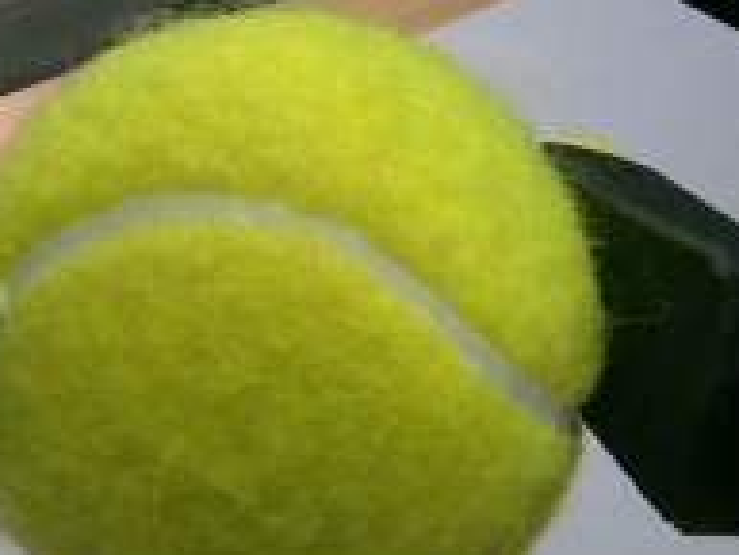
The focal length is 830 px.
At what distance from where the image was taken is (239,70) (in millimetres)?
78

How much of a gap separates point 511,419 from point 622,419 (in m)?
0.025

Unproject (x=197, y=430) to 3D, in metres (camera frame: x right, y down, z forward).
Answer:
(-0.015, 0.014, 0.073)

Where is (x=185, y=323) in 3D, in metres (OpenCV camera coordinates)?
(-0.016, 0.004, 0.071)

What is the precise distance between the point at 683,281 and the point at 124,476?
59 mm

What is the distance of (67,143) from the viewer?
0.251 ft

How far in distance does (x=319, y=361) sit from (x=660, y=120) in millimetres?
462

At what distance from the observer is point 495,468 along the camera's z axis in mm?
81

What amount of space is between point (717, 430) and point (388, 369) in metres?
0.035

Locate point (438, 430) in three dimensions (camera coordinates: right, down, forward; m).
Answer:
(0.006, 0.014, 0.077)

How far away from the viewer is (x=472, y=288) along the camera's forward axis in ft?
0.257

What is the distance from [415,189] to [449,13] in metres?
0.538

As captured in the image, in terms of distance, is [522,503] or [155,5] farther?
[155,5]

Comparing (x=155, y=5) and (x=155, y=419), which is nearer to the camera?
(x=155, y=419)

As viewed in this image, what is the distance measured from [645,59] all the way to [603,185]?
0.471 meters

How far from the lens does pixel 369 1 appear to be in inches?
22.81

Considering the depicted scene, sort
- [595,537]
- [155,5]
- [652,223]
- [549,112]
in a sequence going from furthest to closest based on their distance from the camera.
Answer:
1. [155,5]
2. [549,112]
3. [595,537]
4. [652,223]

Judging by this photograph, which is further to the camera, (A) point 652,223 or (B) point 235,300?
(A) point 652,223

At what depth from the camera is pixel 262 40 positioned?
81mm

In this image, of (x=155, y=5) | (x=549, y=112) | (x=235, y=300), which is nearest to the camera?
(x=235, y=300)

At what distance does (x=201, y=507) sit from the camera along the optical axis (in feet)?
0.246

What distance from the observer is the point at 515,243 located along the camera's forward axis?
0.082 m

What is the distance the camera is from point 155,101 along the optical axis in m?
0.076
